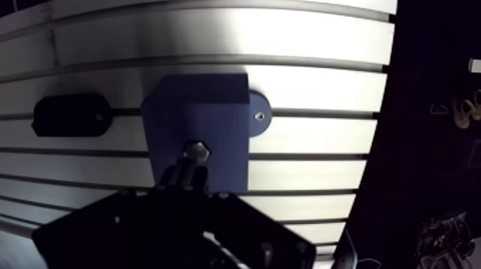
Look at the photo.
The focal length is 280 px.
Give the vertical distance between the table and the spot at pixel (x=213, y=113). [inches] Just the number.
2.7
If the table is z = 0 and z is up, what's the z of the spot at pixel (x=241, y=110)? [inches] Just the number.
2.7
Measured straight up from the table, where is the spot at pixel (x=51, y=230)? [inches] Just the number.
6.8
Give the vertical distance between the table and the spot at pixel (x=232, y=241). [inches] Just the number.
6.0
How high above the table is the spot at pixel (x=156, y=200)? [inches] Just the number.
5.6
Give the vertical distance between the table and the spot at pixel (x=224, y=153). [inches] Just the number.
2.8
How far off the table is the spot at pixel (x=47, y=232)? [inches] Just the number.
6.8
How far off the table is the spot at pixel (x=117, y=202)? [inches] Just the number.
5.7
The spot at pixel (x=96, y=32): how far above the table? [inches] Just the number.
0.0
